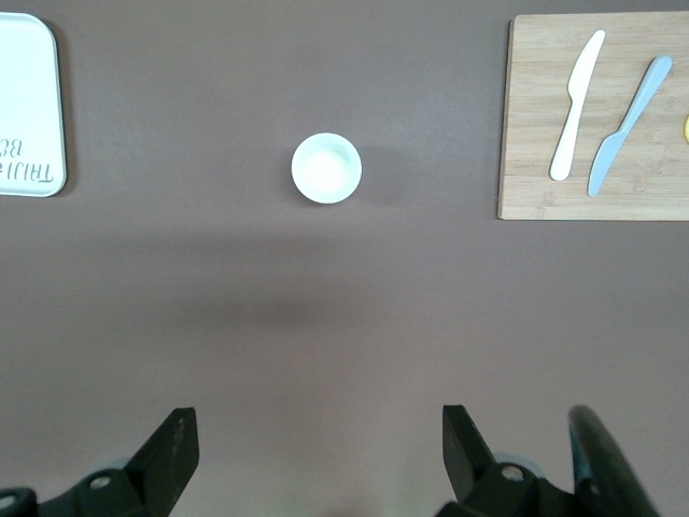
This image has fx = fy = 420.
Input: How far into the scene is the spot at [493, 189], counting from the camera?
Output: Approximately 52.9 cm.
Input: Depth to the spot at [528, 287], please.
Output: I'd say 55.3 cm.
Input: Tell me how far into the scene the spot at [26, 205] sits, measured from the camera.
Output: It's roughly 56.0 cm from the lens.
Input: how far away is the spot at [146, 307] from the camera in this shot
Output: Somewhere near 58.2 cm.
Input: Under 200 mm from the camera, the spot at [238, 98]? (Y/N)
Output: N
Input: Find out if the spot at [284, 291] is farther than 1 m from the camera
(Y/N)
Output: N
